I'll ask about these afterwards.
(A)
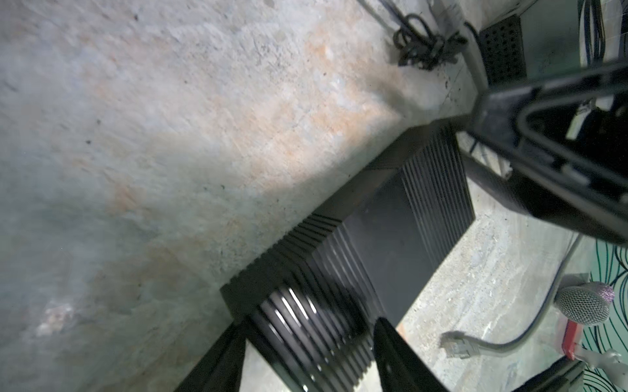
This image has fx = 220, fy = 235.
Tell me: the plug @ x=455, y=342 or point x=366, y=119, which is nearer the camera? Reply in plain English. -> I'd say point x=366, y=119.
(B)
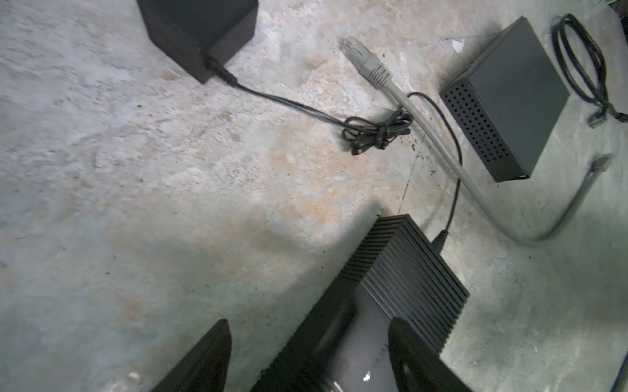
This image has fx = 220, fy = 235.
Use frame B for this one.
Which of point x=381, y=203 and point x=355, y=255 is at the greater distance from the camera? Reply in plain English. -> That would be point x=381, y=203.
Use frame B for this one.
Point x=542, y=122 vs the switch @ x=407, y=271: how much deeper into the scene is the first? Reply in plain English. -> I'd say 9.3cm.
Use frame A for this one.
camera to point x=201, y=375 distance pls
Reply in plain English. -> The camera is 6.3cm from point x=201, y=375.
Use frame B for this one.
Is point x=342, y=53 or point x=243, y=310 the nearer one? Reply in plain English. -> Point x=243, y=310 is nearer.
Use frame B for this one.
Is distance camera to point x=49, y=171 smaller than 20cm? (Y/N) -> Y
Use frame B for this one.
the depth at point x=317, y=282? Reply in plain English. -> Roughly 13.2cm from the viewpoint.
